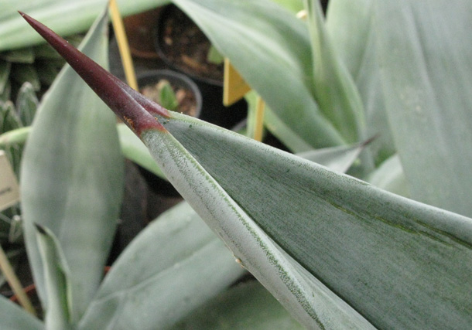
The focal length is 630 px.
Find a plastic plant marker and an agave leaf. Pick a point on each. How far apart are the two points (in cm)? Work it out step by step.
Plastic plant marker: pixel (233, 85), depth ≈ 51.7 cm
Agave leaf: pixel (74, 178), depth ≈ 46.1 cm
Offset in the image plane ≈ 13.8 cm
Depth offset = 51.7 - 46.1 = 5.6 cm
Straight-line distance = sqrt(offset in the image plane^2 + depth offset^2) = sqrt(13.8^2 + 5.6^2) = 14.9 cm
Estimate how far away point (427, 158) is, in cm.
40.7
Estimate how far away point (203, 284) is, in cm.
42.5
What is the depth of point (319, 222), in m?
0.291
